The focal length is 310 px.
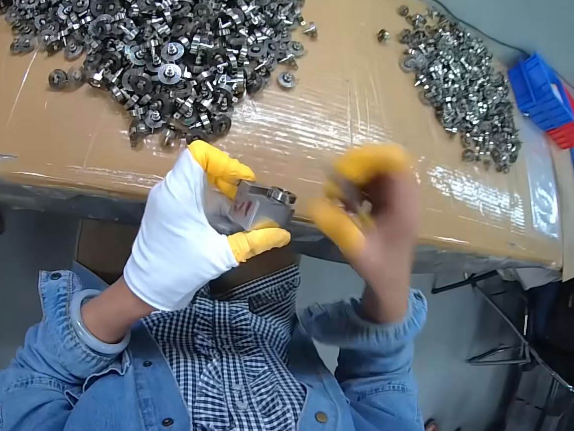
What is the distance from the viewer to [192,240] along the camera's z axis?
19.8 centimetres

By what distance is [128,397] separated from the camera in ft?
0.685

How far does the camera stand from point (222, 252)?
0.206 m

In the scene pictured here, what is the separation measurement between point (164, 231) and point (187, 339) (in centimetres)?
20.7

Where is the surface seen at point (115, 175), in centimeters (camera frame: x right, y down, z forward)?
(-15.7, -3.8, 25.0)

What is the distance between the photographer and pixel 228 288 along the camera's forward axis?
1.625ft

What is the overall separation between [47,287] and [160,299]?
154mm

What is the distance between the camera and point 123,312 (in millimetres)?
210

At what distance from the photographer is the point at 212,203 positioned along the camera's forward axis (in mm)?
234

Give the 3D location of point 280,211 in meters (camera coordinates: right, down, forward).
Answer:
(-0.005, -0.003, 0.229)

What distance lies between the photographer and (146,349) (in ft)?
0.922

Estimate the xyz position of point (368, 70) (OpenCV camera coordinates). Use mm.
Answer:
(119, -194, 378)

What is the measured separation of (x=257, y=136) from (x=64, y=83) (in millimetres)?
212

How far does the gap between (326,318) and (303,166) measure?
0.185 metres

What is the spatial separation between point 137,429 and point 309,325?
0.747ft

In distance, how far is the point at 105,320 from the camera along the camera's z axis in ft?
0.698

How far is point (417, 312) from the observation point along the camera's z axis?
317mm

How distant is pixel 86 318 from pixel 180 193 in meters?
0.151
